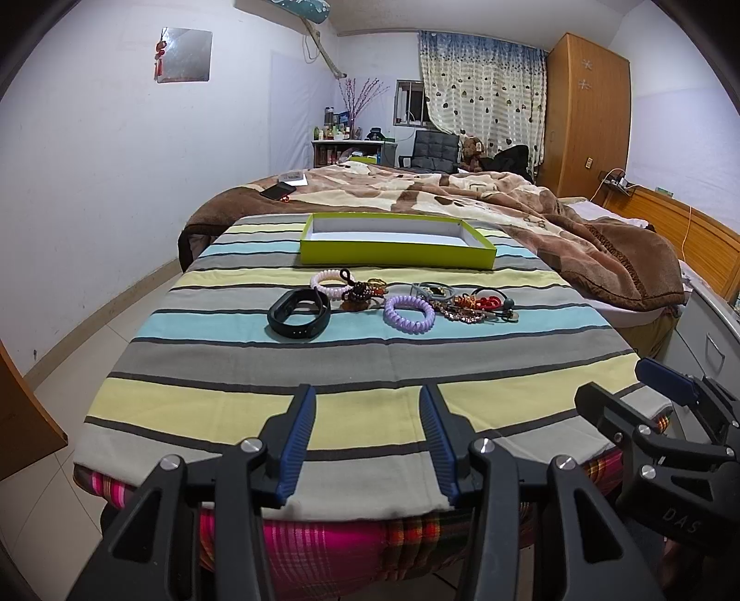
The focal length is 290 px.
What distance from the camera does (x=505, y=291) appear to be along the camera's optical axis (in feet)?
1.10

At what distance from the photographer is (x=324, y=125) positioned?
2428 mm

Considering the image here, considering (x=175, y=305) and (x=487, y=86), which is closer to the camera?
(x=175, y=305)

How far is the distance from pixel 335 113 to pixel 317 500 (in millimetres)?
3290

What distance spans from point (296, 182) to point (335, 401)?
1.08 meters

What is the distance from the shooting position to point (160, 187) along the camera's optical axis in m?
1.13

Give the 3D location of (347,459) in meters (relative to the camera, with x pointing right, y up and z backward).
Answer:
(-0.011, -0.084, -0.153)

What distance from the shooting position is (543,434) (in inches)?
6.47

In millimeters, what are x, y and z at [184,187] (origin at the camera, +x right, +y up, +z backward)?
(-1064, 763, -1286)

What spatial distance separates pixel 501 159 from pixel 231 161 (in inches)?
88.84

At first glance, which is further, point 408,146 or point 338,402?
point 408,146

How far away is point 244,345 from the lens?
231mm

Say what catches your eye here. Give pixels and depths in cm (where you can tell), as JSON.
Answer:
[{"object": "striped cloth", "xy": [361, 365], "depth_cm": 21.9}, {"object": "purple coil tie", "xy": [410, 313]}, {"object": "green tray", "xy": [398, 252], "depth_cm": 36.6}, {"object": "black band", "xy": [299, 314]}]

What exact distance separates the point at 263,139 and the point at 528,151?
233.6 cm

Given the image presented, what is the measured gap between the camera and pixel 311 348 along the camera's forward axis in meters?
0.23

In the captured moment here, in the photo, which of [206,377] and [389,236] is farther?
[389,236]

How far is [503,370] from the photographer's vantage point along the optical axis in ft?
0.72

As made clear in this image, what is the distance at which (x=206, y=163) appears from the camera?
54.14 inches
